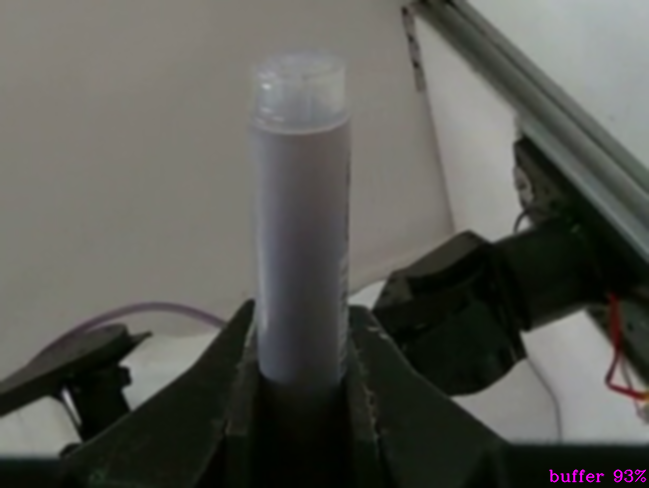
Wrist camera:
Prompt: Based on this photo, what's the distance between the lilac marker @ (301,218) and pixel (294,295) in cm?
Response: Best guess: 1.1 cm.

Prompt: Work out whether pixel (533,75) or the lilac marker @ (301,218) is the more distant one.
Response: Pixel (533,75), by depth.

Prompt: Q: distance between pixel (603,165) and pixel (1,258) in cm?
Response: Best guess: 53.8 cm.

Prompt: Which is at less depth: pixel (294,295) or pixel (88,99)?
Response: That would be pixel (294,295).

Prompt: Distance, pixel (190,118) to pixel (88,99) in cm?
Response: Approximately 9.1 cm.

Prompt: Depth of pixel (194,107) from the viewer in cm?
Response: 73.6 cm or so.

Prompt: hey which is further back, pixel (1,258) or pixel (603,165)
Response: Pixel (1,258) is the more distant one.

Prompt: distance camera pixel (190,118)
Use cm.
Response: Approximately 74.0 cm.

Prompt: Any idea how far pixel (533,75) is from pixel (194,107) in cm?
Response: Roughly 30.8 cm in a straight line.

